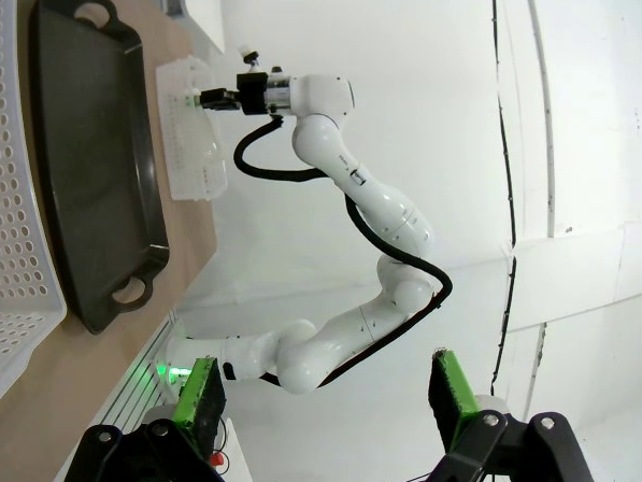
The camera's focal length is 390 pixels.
### which one closer to camera, point (33,27) or point (367,270)?
[A] point (367,270) [B] point (33,27)
[B] point (33,27)

### Check which of point (255,406) and point (440,172) is farther from the camera.
[A] point (255,406) [B] point (440,172)
[A] point (255,406)

### What's the distance to point (180,202) from the camera position?
[A] 0.4 m [B] 0.8 m [C] 1.6 m
[B] 0.8 m

